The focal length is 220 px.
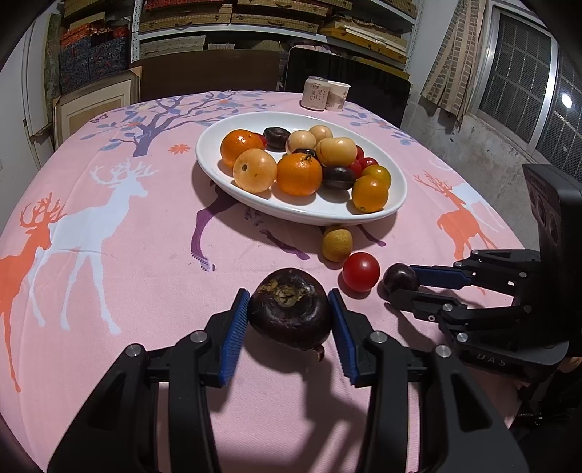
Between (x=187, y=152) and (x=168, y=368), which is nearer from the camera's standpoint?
(x=168, y=368)

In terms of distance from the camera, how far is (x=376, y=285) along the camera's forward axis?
17.3 centimetres

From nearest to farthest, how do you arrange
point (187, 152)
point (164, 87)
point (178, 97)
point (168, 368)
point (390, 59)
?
point (168, 368) → point (187, 152) → point (178, 97) → point (164, 87) → point (390, 59)

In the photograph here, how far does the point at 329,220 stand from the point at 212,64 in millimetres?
1337

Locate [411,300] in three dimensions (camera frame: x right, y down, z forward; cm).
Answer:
(9.1, 4.5, 14.2)

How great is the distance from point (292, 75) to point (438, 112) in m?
1.099

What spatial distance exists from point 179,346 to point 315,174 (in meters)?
0.180

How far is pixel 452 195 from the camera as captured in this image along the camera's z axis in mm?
326

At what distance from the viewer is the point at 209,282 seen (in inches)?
5.98

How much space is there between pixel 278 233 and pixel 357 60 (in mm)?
1630

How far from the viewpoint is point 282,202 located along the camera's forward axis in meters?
0.213

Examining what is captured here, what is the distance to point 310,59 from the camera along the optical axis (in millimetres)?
999

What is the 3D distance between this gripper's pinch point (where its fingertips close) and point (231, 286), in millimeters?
45

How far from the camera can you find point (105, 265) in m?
0.137

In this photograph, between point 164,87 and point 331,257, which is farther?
point 164,87

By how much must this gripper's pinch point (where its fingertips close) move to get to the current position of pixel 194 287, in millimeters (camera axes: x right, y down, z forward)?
(-66, -1, 16)

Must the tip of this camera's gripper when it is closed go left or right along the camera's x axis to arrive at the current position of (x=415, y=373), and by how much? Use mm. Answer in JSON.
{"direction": "right", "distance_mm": 47}

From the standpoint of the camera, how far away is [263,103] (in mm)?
485

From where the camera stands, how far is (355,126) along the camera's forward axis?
1.535ft

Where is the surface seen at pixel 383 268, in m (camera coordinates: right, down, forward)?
(0.086, 0.026, 0.188)

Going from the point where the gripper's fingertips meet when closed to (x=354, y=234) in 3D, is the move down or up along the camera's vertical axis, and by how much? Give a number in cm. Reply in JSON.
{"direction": "up", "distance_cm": 3.9}

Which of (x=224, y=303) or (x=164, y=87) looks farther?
(x=164, y=87)

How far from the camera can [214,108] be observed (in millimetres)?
427

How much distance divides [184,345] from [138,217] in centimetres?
16.2

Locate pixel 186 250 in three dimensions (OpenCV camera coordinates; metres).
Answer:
(-0.081, 0.009, 0.166)

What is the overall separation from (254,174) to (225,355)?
0.155 m

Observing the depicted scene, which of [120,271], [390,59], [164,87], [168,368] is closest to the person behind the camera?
[168,368]
